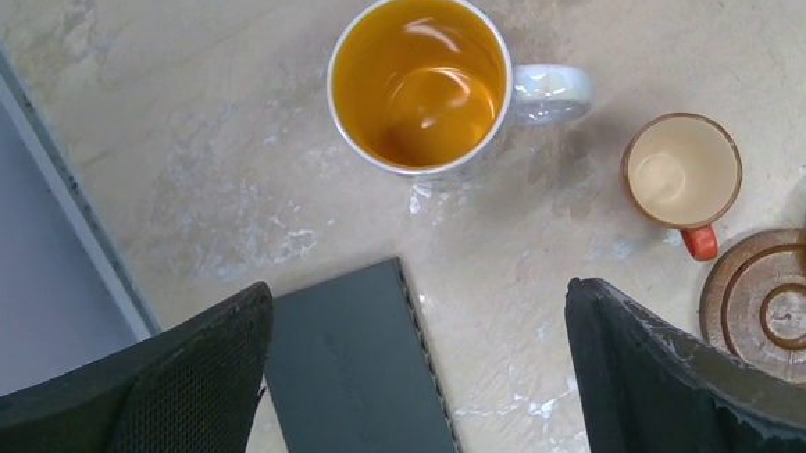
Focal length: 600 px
In the camera's view, which way, right or left, should the mug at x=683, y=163 be pushed to move it away from the gripper? -> Right
A hand reaching in from which edge of the photo is less likely to knock the mug, left or right? -> Left
